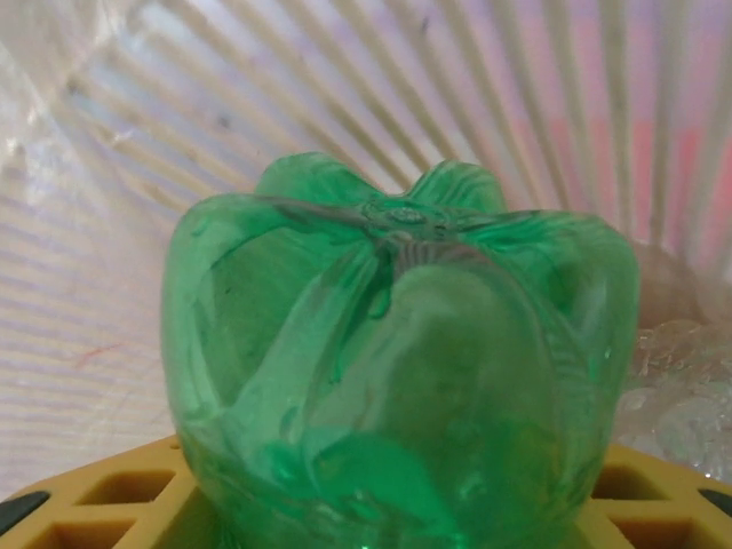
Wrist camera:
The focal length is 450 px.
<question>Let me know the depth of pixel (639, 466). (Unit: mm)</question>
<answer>69 millimeters.</answer>
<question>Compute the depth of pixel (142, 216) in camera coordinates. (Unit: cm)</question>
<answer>33.3 centimeters.</answer>
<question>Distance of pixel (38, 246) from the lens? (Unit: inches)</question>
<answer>11.2 inches.</answer>
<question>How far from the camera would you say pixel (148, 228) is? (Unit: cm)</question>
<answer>33.6 centimeters.</answer>
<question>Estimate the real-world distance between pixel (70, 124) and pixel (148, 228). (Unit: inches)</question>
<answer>3.3 inches.</answer>
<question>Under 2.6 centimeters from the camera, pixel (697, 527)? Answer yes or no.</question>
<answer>No.</answer>
